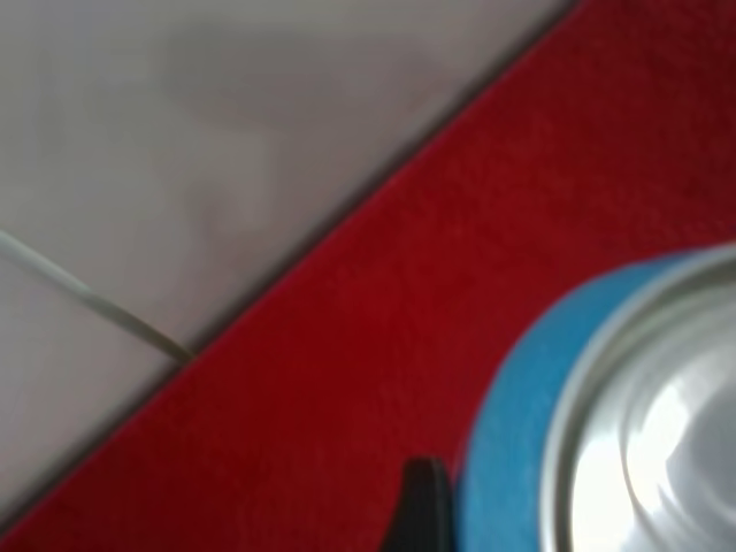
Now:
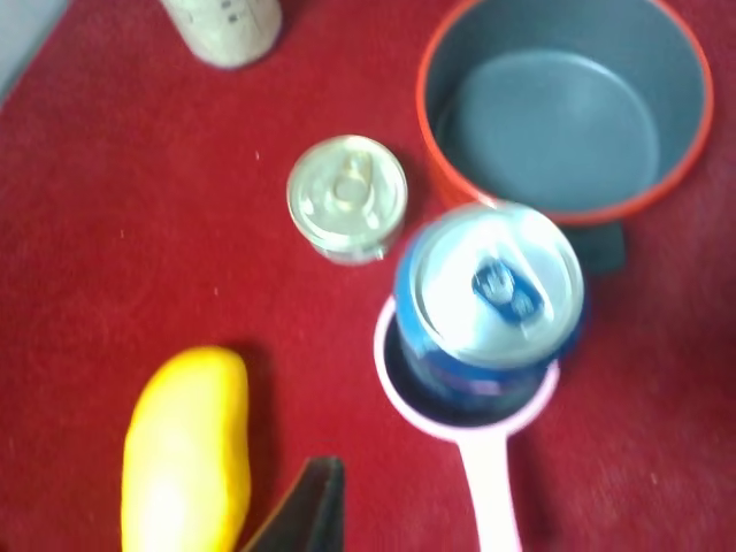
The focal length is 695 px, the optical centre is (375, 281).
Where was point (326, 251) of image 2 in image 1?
out of view
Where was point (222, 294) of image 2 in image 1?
out of view
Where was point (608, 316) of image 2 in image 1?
out of view
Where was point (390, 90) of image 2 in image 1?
out of view
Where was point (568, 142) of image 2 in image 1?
out of view
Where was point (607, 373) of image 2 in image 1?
out of view
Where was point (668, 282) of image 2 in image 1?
out of view
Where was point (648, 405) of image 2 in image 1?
out of view
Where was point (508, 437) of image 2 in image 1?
out of view
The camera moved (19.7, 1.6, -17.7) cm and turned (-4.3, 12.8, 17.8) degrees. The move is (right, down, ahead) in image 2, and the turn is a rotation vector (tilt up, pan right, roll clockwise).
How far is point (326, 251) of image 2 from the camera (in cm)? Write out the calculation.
In image 1: out of view, so can't triangulate
Depth by eye ~ 38.7 cm
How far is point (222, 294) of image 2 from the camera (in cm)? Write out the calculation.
In image 1: out of view, so can't triangulate
Depth by eye ~ 40.5 cm
